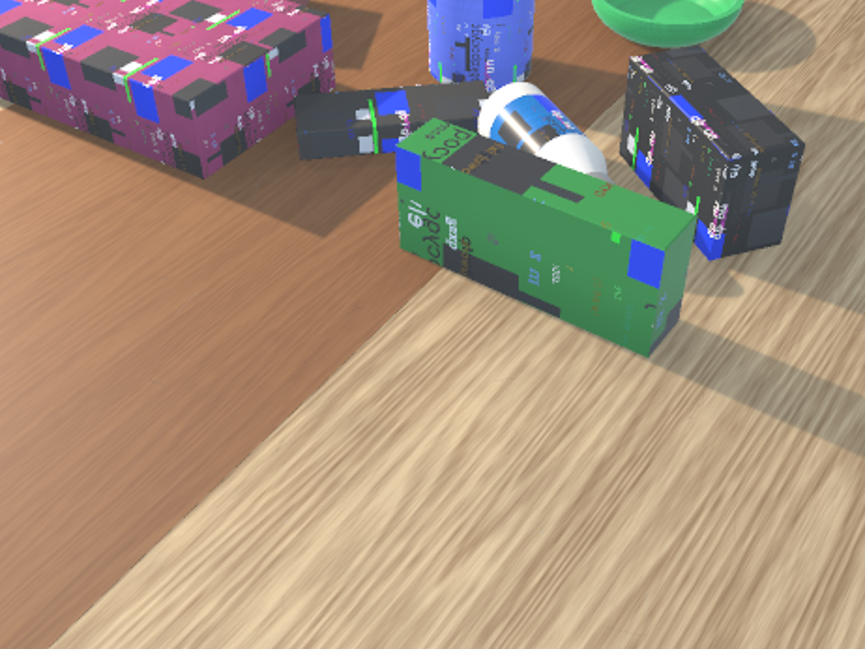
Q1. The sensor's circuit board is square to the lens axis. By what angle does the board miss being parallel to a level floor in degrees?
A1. 48 deg

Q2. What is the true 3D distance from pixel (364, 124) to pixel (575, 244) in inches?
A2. 7 inches

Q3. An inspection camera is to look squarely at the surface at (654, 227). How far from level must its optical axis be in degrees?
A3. 90 deg

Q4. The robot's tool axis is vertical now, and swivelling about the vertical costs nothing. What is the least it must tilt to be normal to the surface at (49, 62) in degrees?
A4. 89 deg

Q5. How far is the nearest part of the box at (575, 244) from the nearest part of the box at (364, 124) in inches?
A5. 3 inches

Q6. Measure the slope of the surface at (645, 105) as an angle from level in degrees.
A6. 90 deg

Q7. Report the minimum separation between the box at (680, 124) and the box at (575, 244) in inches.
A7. 2 inches

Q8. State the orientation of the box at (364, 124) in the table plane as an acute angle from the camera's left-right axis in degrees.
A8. 8 deg

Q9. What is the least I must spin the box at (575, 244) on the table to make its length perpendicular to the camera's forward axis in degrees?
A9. 36 deg

